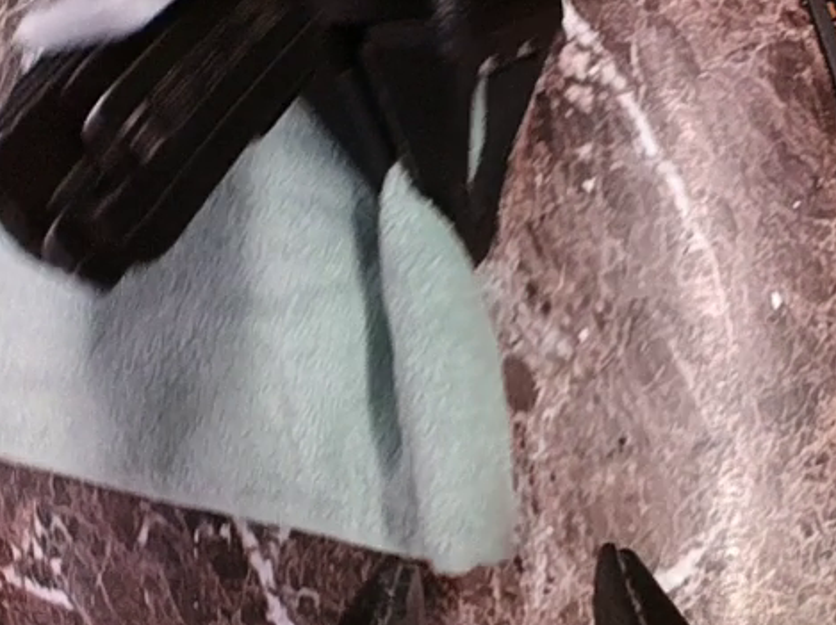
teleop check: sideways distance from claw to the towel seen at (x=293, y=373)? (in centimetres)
6.0 left

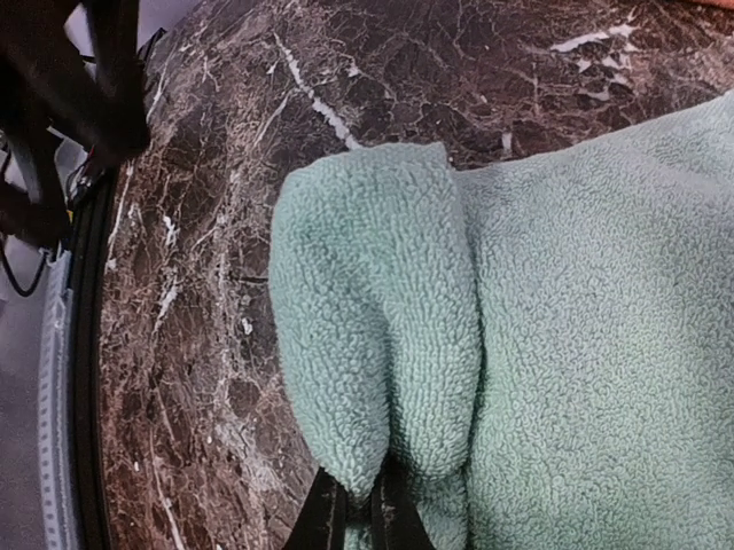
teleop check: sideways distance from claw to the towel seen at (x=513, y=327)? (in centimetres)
3.6 right

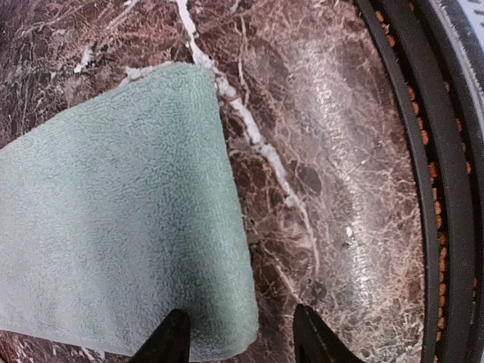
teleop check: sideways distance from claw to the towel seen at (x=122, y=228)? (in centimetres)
5.9 left

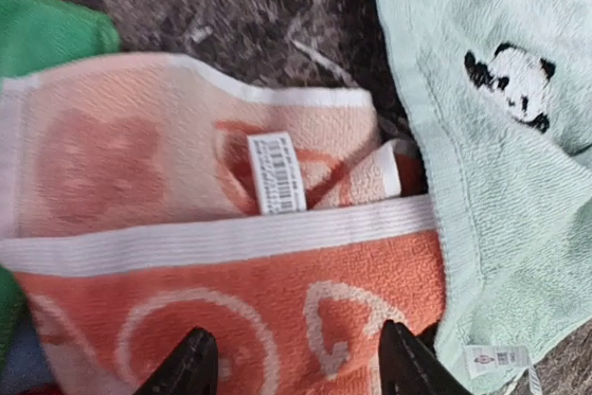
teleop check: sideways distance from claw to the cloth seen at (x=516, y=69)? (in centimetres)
10.4 right

